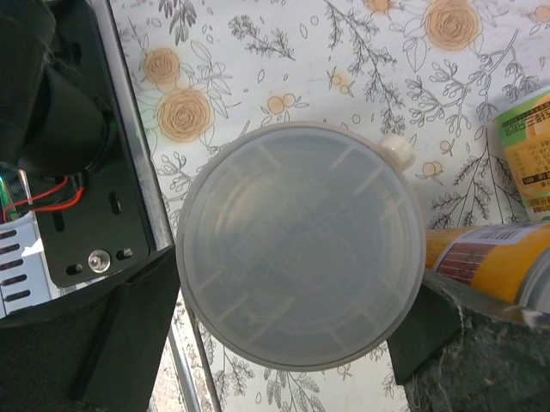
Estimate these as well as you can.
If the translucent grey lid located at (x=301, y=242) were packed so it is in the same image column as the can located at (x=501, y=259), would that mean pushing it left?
No.

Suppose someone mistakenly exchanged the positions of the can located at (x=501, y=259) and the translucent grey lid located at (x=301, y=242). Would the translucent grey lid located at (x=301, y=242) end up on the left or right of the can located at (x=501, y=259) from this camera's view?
Right.

